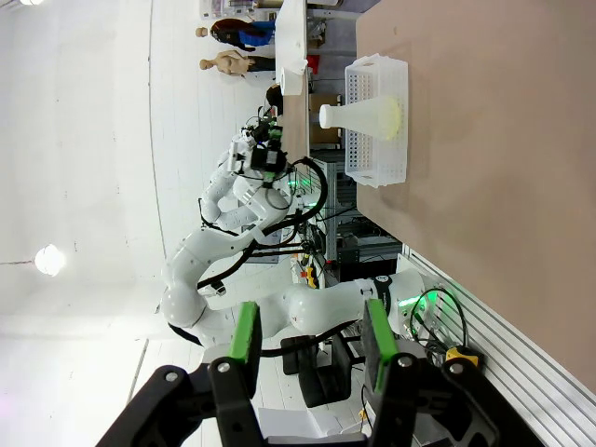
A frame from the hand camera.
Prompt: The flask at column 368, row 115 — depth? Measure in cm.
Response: roughly 67.4 cm

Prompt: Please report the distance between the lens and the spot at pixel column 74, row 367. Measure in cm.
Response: roughly 259.2 cm

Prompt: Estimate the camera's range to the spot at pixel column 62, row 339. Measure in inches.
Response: roughly 115.7 in

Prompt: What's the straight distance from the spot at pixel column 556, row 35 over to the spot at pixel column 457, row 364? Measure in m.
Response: roughly 0.420 m

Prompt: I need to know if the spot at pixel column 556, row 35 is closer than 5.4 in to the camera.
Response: nope

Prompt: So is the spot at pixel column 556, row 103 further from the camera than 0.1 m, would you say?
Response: yep

